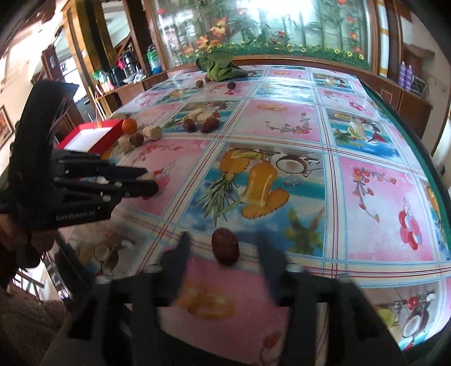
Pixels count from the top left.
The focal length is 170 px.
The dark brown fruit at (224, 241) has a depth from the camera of 11.3 centimeters.
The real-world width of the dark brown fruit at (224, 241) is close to 1.8 centimeters.
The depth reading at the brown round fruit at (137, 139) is 25.1 centimeters.
